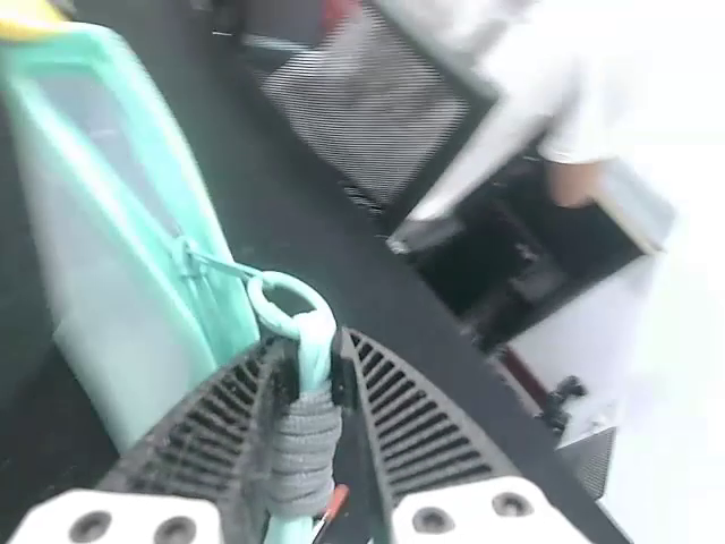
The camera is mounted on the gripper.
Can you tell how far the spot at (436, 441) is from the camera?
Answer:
That's 0.086 m.
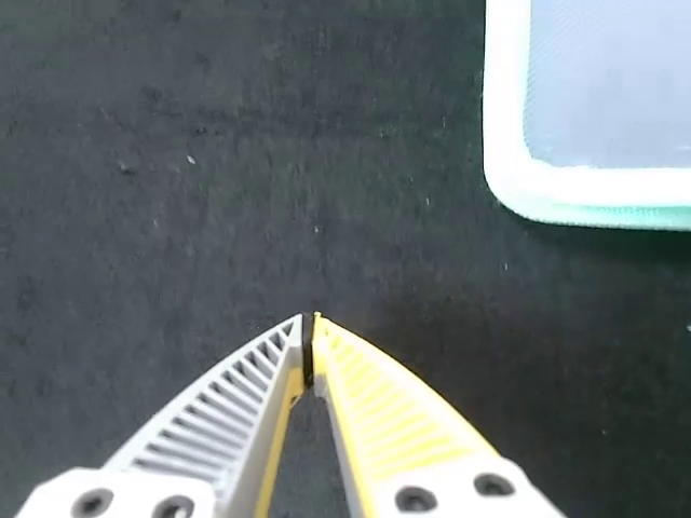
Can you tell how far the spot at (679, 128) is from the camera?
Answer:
That's 0.163 m.
